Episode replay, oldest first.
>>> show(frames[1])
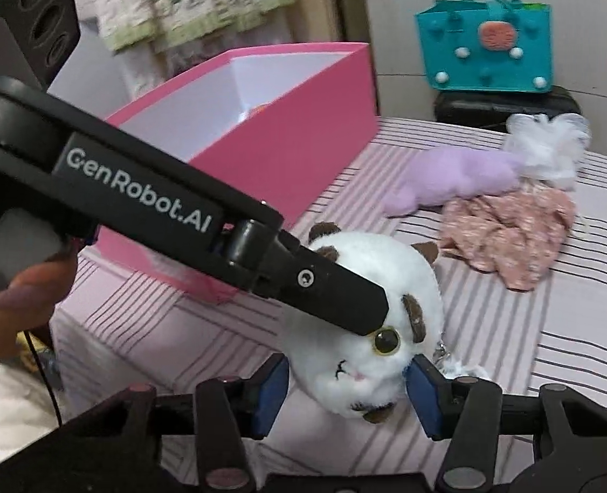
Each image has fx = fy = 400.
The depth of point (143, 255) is 31.0 cm.
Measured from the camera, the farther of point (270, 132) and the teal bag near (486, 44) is the teal bag near (486, 44).
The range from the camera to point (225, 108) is 51.4 cm.
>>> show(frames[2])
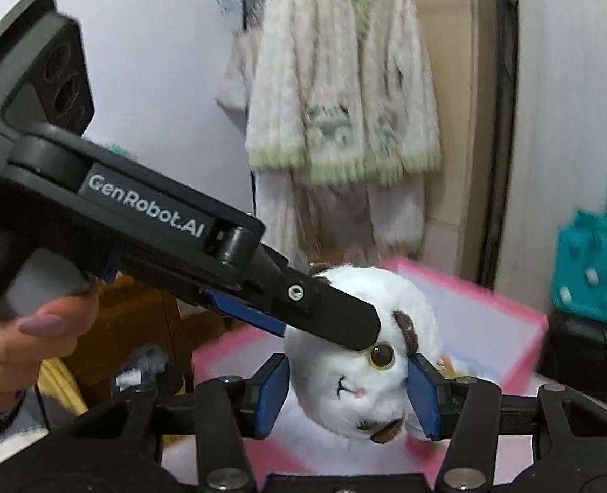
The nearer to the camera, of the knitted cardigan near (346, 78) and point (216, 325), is the knitted cardigan near (346, 78).
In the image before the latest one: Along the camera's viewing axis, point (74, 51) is 123.1 cm out.
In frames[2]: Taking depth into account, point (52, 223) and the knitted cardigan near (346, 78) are 95.3 cm apart.
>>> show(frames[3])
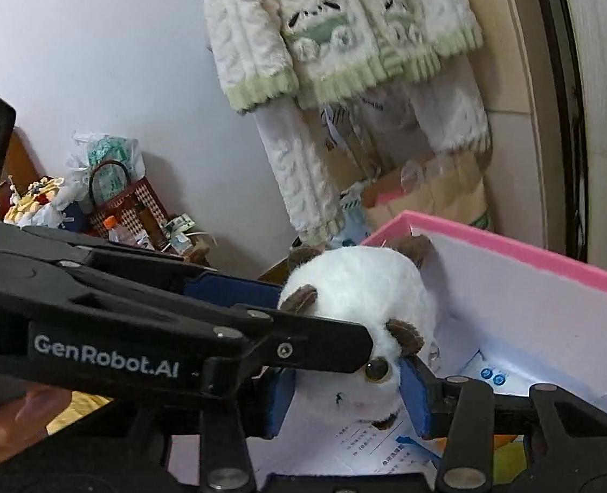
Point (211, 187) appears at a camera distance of 136.0 cm.
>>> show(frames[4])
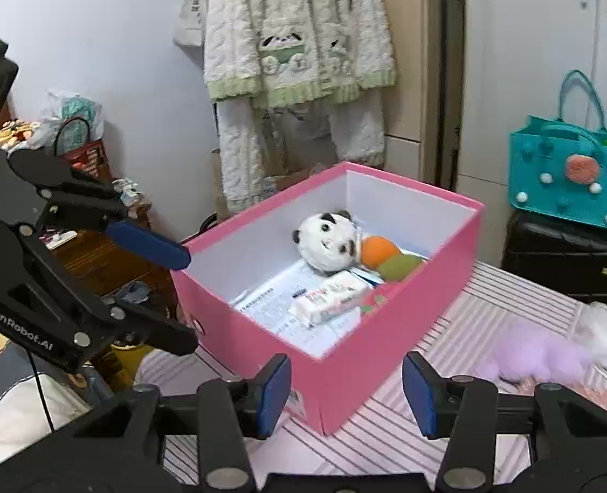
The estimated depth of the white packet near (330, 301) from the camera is 43.8 cm.
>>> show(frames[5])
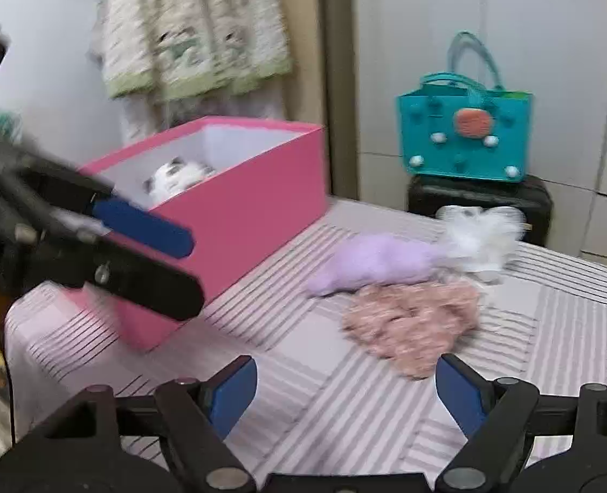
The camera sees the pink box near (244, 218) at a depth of 37.4 cm.
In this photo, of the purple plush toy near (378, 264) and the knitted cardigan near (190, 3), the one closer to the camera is the purple plush toy.
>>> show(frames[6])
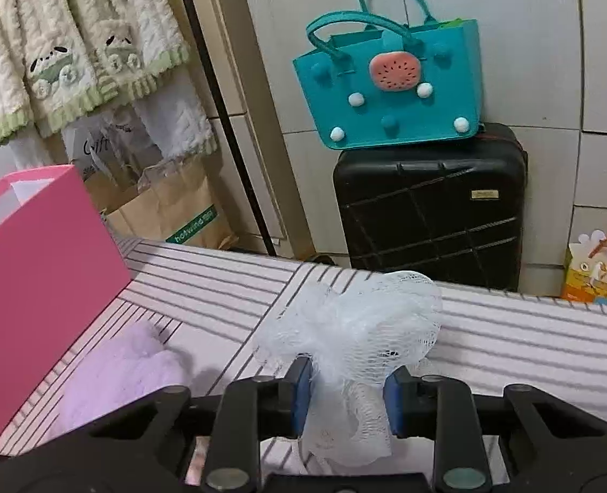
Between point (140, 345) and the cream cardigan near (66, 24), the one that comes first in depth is point (140, 345).
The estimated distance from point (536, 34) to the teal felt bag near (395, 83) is 33.3 cm.
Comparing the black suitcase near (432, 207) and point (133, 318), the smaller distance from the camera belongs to point (133, 318).
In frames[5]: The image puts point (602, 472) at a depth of 4.2 cm.
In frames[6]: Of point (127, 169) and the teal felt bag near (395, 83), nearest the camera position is the teal felt bag near (395, 83).
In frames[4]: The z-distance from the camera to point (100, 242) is 107.8 cm.
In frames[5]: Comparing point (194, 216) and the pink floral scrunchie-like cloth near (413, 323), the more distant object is point (194, 216).
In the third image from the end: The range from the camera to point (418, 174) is 135.4 cm.
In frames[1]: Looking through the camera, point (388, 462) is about 18.1 cm away.
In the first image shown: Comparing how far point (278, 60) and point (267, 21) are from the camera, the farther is point (267, 21).
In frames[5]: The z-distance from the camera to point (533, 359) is 26.5 cm.
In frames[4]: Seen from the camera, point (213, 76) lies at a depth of 90.4 cm.
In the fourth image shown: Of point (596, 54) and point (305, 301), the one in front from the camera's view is point (305, 301).
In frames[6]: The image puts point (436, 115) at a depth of 64.1 cm.
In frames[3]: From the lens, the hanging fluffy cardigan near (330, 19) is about 66.6 cm away.
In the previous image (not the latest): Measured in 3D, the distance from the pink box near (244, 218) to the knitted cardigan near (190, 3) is 88.3 cm.
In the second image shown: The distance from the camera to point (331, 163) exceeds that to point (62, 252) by 88.1 cm.
